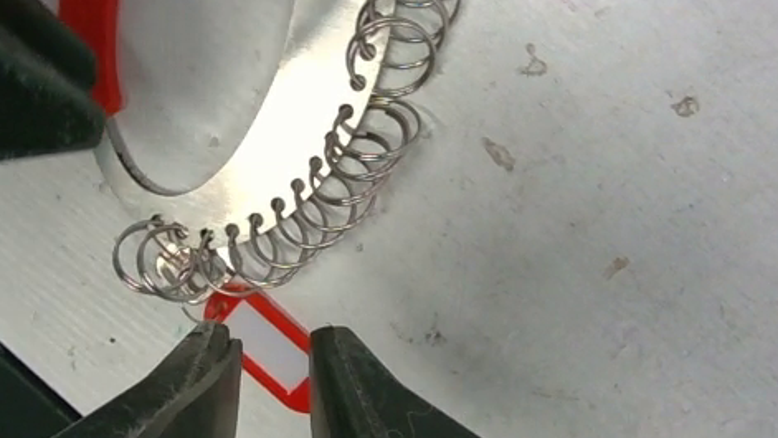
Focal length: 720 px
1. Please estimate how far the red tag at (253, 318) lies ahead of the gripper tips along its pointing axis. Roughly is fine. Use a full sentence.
The gripper's remaining advance to be level with the red tag at (253, 318) is 0.04 meters.
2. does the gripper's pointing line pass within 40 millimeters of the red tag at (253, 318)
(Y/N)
N
